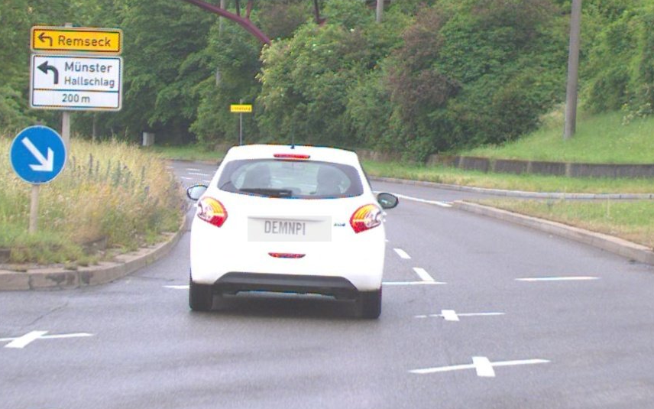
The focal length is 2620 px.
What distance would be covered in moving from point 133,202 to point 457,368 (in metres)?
13.6

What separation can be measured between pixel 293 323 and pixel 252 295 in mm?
569

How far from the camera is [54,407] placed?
14845 mm

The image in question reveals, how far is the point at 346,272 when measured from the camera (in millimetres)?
21440

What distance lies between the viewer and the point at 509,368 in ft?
60.0

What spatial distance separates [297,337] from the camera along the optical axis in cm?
2092

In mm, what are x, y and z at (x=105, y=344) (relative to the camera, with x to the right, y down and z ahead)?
(-1613, 1009, 19078)

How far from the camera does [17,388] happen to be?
1573cm

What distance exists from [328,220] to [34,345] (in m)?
3.64

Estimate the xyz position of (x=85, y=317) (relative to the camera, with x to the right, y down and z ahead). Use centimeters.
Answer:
(-195, 91, 2117)

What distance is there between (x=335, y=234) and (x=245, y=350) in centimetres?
272

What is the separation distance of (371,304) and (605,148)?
58245mm

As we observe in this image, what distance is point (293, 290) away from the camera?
21433mm

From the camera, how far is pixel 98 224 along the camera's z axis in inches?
1110

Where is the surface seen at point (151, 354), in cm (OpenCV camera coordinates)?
(-126, 107, 1877)

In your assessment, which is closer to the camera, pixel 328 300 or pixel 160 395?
pixel 160 395

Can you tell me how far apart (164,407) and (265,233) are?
642cm

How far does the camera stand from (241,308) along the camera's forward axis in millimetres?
23408

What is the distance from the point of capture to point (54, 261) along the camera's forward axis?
25350 mm
